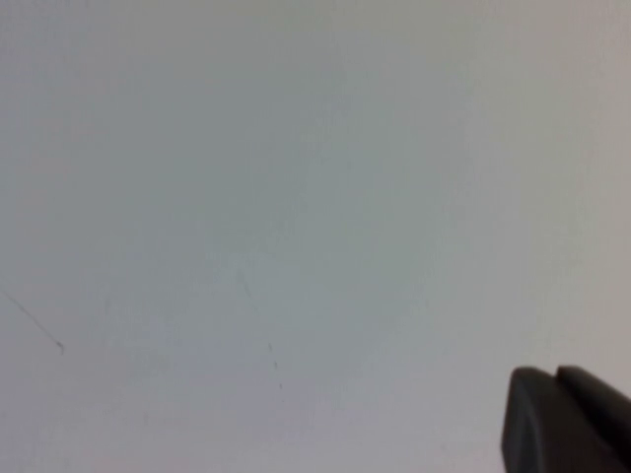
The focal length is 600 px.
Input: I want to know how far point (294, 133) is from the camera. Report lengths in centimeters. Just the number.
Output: 53.2
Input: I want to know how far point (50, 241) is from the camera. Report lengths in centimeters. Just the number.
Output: 54.6
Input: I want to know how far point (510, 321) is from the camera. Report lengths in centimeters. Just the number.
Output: 57.6
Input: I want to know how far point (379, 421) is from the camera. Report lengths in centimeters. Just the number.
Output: 59.2
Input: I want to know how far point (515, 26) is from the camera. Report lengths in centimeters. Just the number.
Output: 52.1
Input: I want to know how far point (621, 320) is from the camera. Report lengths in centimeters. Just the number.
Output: 58.1
